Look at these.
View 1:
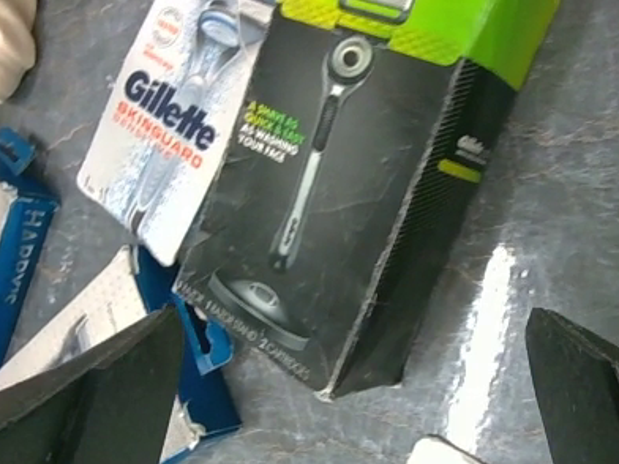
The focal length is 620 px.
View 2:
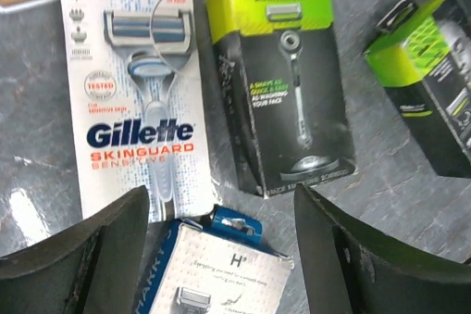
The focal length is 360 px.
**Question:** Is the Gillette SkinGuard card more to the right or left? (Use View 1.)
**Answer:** left

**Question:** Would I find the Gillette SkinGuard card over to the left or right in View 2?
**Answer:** left

